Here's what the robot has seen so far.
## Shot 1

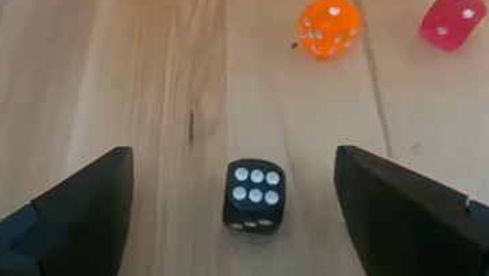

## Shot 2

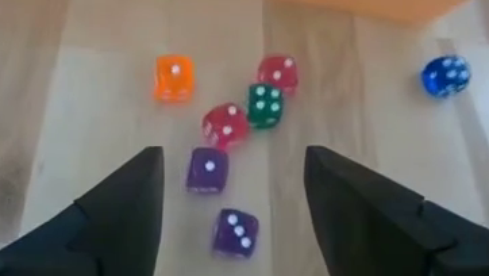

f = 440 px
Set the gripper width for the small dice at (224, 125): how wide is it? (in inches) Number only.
0.7
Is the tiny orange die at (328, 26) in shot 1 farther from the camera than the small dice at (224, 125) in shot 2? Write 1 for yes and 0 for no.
0
